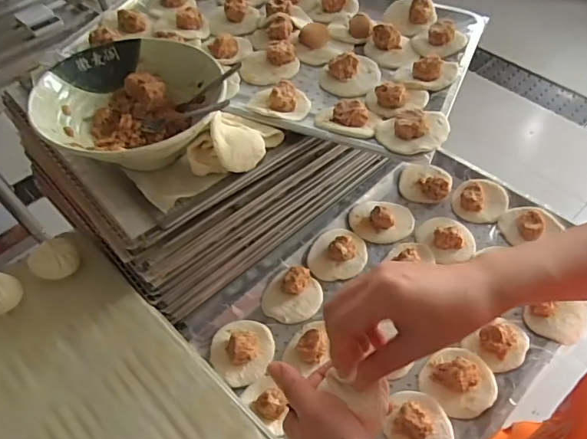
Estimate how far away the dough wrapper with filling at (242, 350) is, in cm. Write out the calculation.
Endpoints: (242, 320), (242, 388)
True size: about 9.4 cm
Size in the image = 388 - 320 = 68 px
Focal length: about 470 px
Depth = focal length * true size / size in the image = 470 * 9.4 / 68 = 65.0 cm
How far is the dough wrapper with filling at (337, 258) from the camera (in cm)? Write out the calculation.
Endpoints: (306, 256), (368, 256)
True size: about 9.8 cm
Size in the image = 368 - 306 = 62 px
Depth = focal length * true size / size in the image = 470 * 9.8 / 62 = 74.3 cm
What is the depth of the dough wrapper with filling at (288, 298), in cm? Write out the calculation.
Endpoints: (261, 298), (323, 298)
True size: about 9.4 cm
Size in the image = 323 - 261 = 62 px
Depth = focal length * true size / size in the image = 470 * 9.4 / 62 = 71.3 cm
